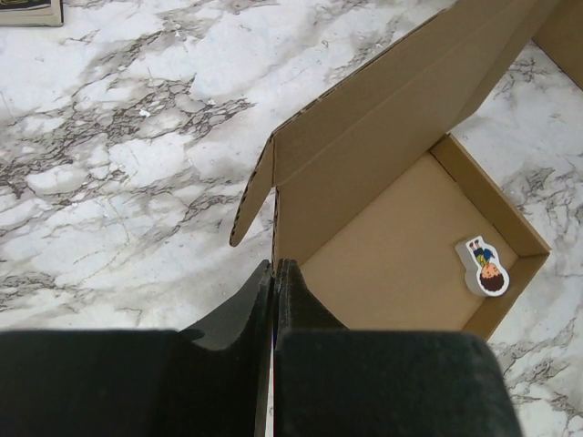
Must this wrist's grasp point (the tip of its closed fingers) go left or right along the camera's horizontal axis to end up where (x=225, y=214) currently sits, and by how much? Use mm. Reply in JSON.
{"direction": "left", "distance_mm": 47}

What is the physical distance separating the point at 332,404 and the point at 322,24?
1.284ft

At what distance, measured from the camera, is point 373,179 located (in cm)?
24.6

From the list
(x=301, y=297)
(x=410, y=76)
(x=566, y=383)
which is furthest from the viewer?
(x=566, y=383)

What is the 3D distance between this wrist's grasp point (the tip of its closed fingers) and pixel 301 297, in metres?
0.050

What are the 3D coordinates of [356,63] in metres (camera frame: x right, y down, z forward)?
(0.061, -0.158, 0.350)

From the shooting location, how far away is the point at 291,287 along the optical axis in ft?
0.359

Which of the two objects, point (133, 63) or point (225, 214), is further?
point (133, 63)

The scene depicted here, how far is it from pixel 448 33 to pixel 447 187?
0.187 m

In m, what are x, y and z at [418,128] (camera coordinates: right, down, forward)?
(0.081, -0.062, 0.232)

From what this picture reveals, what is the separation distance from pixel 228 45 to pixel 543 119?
0.336m

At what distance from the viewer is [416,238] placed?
0.988 feet

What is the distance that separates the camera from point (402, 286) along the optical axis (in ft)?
0.942

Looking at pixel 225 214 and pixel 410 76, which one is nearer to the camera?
pixel 410 76

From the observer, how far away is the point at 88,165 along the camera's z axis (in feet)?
0.892

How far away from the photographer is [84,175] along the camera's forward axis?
0.269 meters

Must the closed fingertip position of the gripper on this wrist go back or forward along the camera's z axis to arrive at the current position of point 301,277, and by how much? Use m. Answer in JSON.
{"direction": "back", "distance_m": 0.028}

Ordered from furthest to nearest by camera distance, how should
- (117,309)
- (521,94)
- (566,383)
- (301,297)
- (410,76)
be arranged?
(521,94) → (566,383) → (117,309) → (410,76) → (301,297)

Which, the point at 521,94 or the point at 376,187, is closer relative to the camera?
the point at 376,187

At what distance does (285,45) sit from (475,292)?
28.2cm

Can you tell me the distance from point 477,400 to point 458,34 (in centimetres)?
17.9

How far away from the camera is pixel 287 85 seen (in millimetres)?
327

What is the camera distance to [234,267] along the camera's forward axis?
27.1cm

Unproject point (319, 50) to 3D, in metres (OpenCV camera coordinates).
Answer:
(0.024, -0.168, 0.346)

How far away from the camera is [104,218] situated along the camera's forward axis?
263mm

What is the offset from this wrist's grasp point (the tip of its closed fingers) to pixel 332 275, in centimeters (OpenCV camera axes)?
(3.7, 2.2, 12.8)

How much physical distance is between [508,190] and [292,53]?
0.246 meters
